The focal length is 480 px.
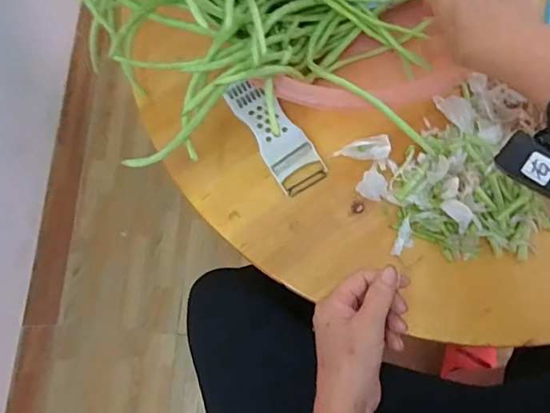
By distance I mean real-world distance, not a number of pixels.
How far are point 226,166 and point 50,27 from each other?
666 millimetres

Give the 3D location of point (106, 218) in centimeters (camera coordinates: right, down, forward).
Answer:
(-36.3, 2.7, 107.8)

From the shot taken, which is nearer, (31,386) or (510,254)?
(510,254)

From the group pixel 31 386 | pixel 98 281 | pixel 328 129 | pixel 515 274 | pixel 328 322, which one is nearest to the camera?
pixel 328 322

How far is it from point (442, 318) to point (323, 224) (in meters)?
0.160

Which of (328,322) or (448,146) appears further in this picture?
(448,146)

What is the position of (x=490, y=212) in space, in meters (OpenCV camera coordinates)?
(0.230, 0.006, 0.500)

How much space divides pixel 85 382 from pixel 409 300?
2.464 feet

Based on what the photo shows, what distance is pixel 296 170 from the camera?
53.9cm

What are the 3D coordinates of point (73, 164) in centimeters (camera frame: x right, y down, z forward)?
(-42.7, -9.0, 106.5)

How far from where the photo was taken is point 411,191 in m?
0.516

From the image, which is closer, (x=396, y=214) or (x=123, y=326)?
(x=396, y=214)

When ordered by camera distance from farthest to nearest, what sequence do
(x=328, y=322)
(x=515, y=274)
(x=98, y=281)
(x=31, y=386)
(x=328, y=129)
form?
(x=98, y=281) > (x=31, y=386) > (x=328, y=129) > (x=515, y=274) > (x=328, y=322)

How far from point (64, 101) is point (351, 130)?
2.412 feet

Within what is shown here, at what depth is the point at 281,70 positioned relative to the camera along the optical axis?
17.21 inches

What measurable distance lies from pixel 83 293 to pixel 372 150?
755 millimetres

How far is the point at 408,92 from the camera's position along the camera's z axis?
0.550 m

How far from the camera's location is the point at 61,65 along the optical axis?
3.395 ft

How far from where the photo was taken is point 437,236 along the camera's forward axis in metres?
0.507

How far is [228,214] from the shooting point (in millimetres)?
542

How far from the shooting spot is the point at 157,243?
3.447 ft

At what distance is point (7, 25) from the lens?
3.006 ft

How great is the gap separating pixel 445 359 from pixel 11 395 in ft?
2.604
